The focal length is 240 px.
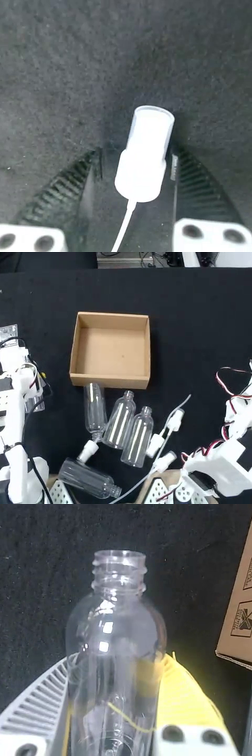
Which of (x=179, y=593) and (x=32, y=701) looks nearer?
(x=32, y=701)

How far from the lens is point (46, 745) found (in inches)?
3.74

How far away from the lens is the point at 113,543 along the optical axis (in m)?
0.182

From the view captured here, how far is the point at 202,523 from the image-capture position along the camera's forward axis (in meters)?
0.186

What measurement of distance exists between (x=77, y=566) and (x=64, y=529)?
30 mm

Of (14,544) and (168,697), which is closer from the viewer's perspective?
(168,697)

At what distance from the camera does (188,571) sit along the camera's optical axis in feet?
0.605

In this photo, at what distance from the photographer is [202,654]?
184mm

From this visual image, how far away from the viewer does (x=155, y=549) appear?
0.184 m

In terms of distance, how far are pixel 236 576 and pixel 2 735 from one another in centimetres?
18.3

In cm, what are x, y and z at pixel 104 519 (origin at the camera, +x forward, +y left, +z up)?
(18.2, 1.6, 8.5)

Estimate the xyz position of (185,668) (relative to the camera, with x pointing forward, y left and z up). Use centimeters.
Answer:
(18.2, -4.5, -2.9)

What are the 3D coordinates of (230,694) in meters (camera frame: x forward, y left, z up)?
(0.184, -0.079, -0.049)

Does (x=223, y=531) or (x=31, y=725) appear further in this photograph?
(x=223, y=531)

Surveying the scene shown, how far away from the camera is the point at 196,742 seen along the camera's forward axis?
0.098 metres

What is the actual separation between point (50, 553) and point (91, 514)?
1.70 inches

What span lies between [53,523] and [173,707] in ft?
0.510

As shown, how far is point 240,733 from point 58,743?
0.463 feet

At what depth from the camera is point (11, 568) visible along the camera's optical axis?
17.6 centimetres

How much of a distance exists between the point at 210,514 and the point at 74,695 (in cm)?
16.6

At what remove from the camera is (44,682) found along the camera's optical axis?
13.2 centimetres
